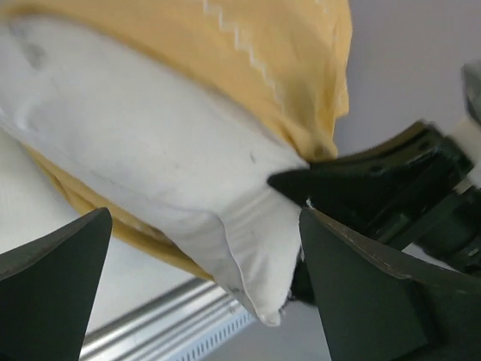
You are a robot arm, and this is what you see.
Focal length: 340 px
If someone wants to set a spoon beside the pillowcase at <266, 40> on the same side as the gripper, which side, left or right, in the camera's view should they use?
left
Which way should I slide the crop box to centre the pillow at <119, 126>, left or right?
left
